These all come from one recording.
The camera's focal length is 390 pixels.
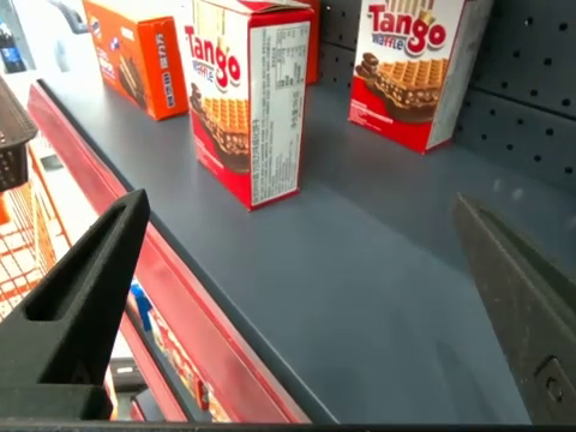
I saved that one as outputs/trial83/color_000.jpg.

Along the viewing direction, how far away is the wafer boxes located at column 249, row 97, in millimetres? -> 222 mm
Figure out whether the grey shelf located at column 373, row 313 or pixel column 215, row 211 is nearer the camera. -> the grey shelf located at column 373, row 313
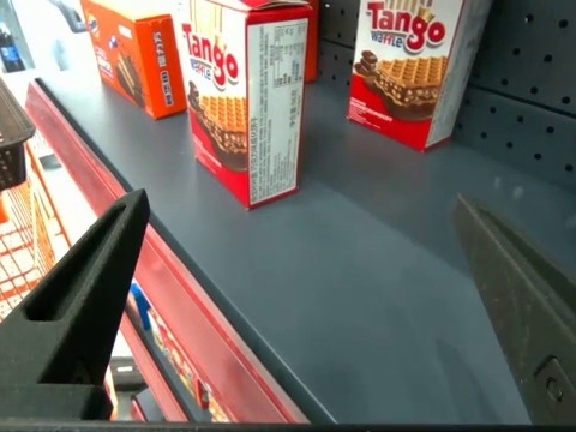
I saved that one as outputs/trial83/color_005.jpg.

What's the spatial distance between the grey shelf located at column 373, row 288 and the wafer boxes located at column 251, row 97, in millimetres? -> 132 mm
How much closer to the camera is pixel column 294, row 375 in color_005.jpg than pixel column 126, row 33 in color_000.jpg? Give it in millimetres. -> 166 mm
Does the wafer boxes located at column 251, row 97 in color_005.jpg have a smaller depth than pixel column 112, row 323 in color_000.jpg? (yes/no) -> no
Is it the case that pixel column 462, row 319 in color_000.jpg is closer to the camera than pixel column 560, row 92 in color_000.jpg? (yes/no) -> yes
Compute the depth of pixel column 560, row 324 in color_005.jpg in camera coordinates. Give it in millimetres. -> 78 mm
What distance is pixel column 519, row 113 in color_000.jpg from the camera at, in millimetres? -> 318 mm
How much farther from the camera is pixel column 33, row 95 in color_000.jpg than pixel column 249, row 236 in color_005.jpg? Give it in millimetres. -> 199 mm
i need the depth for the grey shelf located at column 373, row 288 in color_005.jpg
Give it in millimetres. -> 235 mm
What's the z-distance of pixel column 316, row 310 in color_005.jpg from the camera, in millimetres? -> 223 mm
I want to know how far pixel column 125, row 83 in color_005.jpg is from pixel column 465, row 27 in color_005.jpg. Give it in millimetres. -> 323 mm
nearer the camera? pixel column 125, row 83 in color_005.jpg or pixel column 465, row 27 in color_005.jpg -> pixel column 465, row 27 in color_005.jpg
